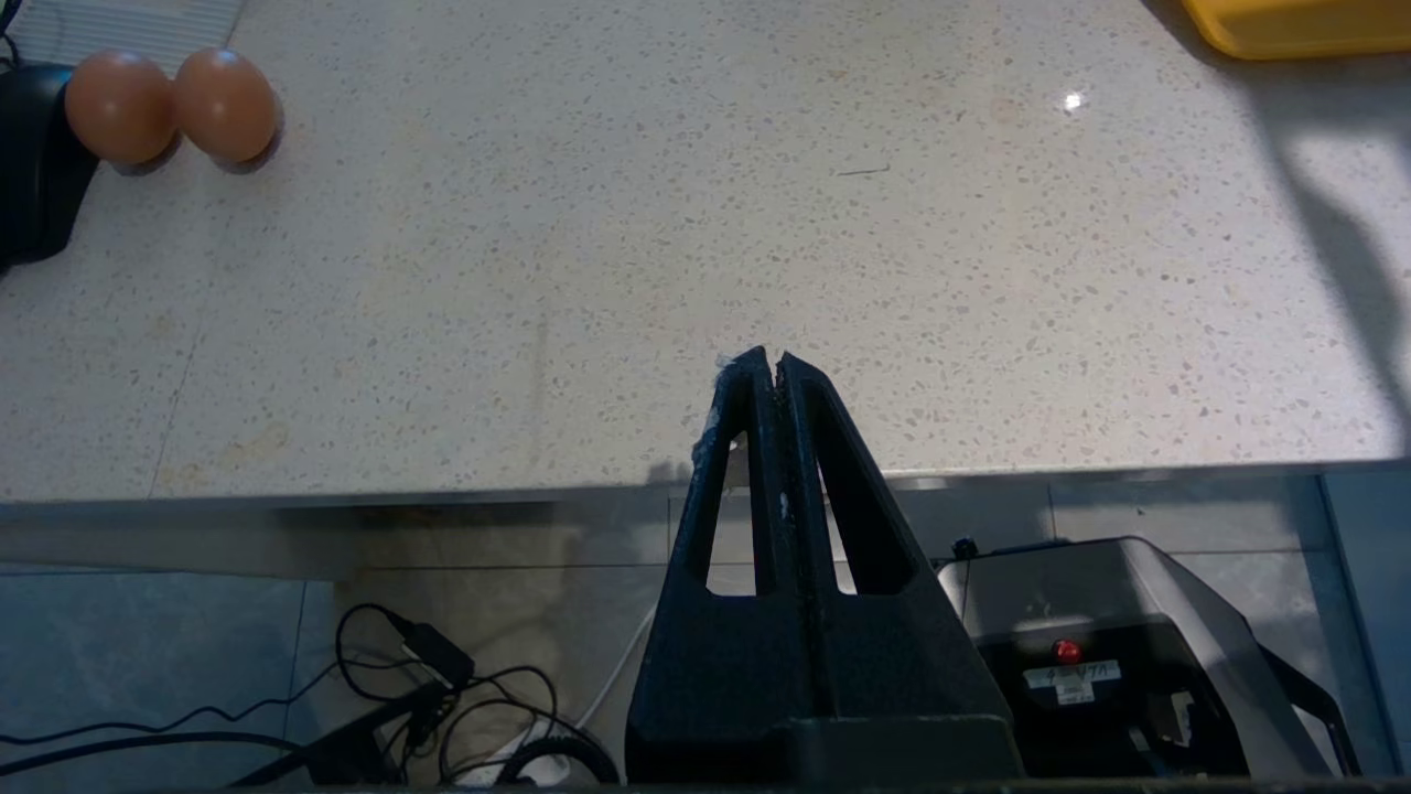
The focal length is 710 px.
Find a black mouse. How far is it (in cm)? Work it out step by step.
Pixel: (46, 161)
Opposite edges: (48, 66), (48, 256)
Size in pixels = 256 - 66 = 190 px
Real size: about 10.5 cm
Distance from the camera = focal length * real size / size in pixels = 710 * 10.5 / 190 = 39.2 cm
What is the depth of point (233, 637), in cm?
118.6
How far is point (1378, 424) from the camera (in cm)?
30.4
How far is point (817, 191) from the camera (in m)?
0.355
